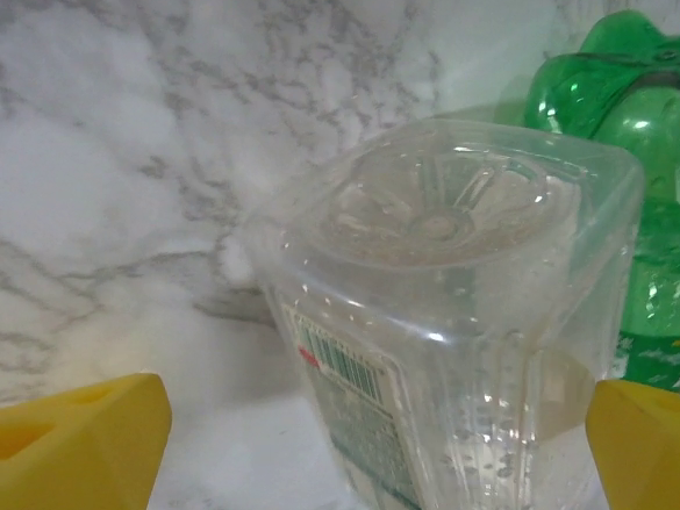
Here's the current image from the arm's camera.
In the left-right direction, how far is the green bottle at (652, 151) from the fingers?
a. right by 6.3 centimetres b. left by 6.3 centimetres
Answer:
a. right by 6.3 centimetres
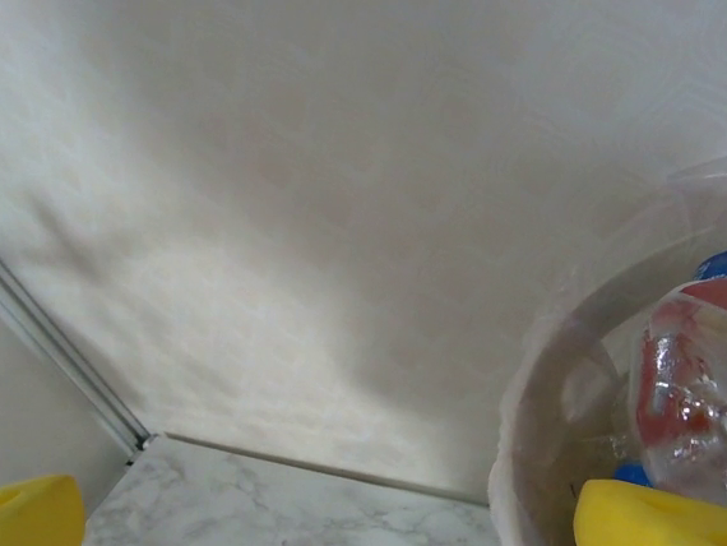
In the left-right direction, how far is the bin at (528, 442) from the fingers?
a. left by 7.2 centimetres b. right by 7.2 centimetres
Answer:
b. right by 7.2 centimetres
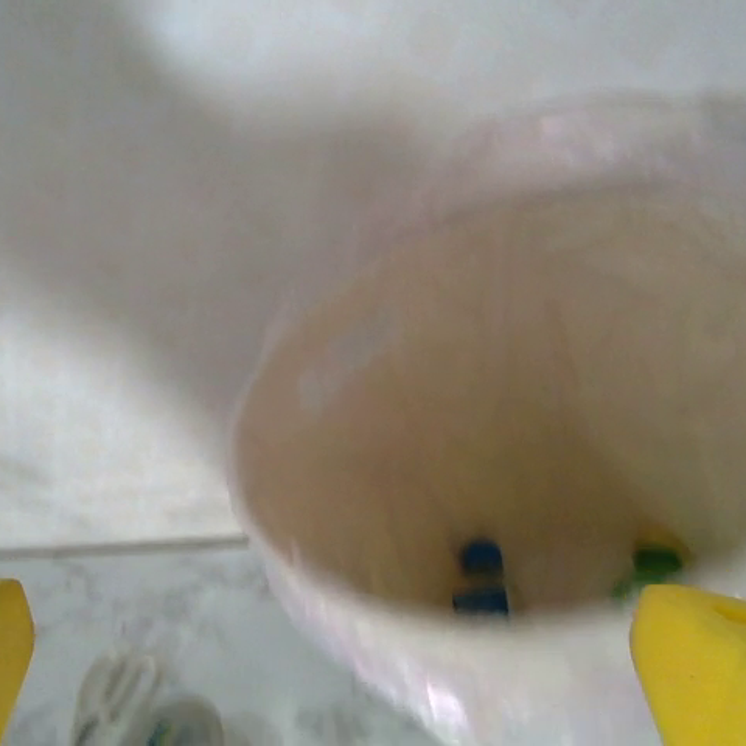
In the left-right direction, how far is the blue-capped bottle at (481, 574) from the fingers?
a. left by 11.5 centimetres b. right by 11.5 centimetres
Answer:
b. right by 11.5 centimetres
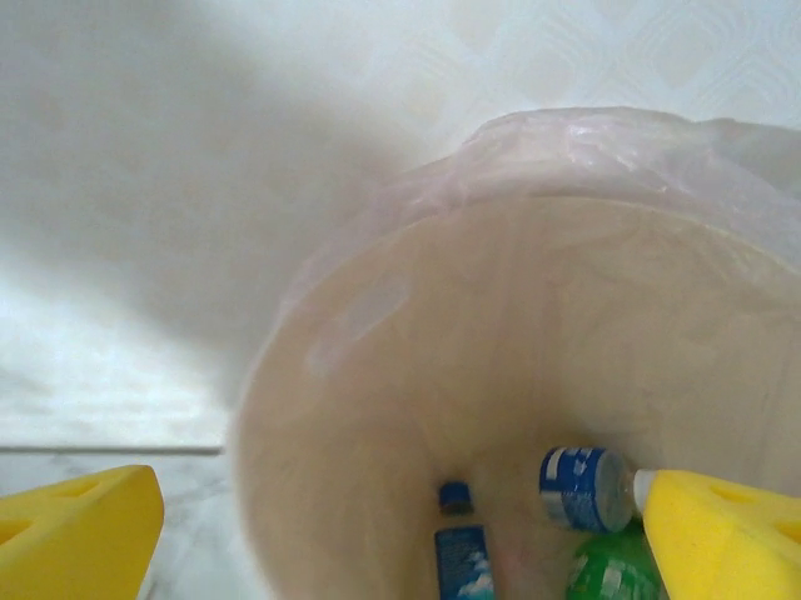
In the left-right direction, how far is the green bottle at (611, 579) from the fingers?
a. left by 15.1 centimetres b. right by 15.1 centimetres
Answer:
b. right by 15.1 centimetres
